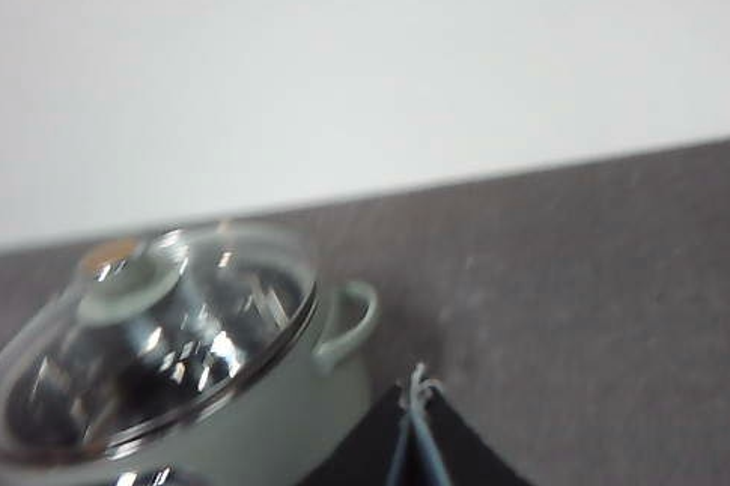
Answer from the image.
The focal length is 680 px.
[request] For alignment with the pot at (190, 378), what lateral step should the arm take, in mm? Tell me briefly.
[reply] 172 mm to the left, approximately.
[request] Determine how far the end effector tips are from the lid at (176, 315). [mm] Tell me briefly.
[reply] About 422 mm.
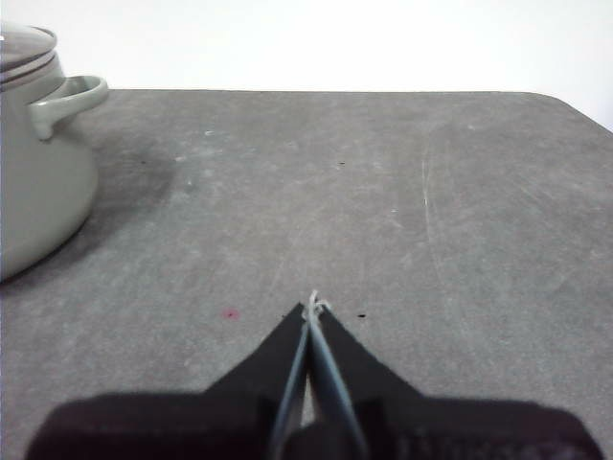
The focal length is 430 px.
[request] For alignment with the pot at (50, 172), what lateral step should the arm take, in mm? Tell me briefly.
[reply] 185 mm to the left, approximately.
